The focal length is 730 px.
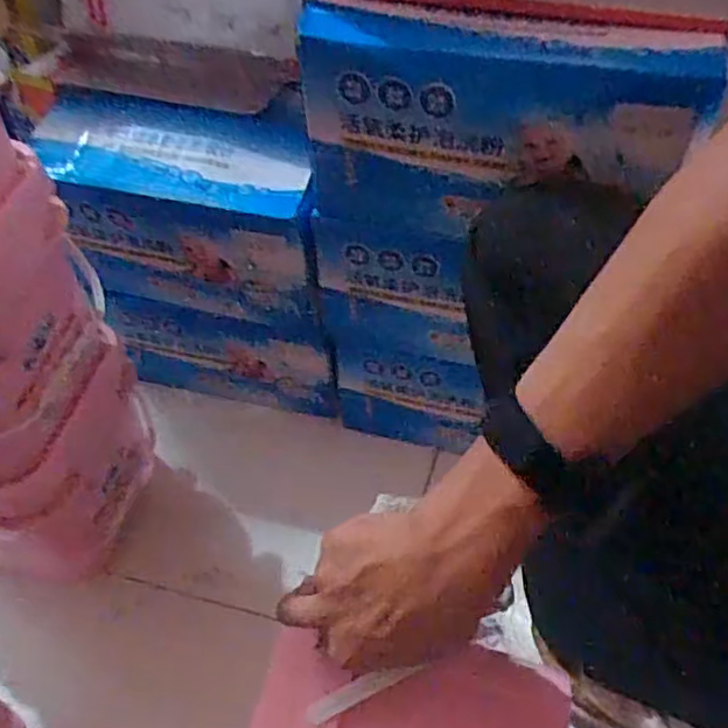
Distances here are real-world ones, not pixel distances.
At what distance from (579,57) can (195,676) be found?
0.631 meters

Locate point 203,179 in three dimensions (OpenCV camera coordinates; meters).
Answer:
(-0.142, -0.163, 0.642)

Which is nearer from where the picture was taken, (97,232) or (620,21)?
(620,21)

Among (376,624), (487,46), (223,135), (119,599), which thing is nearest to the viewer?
(376,624)

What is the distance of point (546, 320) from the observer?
0.624 metres

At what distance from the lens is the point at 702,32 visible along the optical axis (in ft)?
1.517

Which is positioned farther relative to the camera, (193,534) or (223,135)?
(193,534)

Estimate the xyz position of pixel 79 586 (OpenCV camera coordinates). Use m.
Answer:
(-0.282, 0.221, 0.722)

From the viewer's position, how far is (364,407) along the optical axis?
2.670 ft

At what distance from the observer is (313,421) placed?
0.872 meters

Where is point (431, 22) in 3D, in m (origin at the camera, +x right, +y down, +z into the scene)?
(0.047, -0.237, 0.505)

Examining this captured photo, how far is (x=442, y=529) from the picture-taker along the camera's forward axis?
35.9cm

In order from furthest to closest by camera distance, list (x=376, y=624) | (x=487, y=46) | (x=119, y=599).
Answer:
(x=119, y=599) > (x=487, y=46) > (x=376, y=624)

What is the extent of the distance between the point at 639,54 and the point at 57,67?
1.766 ft

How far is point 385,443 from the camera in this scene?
2.811 feet

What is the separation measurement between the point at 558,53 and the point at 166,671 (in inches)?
25.01

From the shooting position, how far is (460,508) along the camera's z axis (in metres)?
0.353

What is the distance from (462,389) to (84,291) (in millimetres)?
369

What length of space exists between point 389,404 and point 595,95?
415 millimetres

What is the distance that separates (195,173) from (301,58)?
18.4cm

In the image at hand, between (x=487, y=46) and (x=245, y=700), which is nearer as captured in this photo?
(x=487, y=46)

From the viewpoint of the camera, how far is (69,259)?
617mm

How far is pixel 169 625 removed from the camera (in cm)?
72.0
